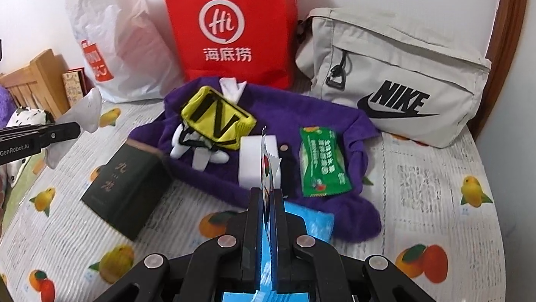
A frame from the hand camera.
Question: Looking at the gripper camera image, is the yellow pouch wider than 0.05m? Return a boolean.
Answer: True

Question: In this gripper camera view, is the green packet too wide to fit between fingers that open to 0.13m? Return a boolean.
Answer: False

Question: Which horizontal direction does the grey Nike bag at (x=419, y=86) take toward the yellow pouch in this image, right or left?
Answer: left

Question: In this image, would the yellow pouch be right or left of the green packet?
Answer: left

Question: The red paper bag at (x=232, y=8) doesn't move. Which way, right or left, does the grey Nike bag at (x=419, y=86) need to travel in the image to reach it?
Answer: left

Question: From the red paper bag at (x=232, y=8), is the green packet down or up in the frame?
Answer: down

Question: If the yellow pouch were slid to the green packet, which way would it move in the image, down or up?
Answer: down

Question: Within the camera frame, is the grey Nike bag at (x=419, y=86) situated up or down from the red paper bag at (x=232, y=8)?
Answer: down

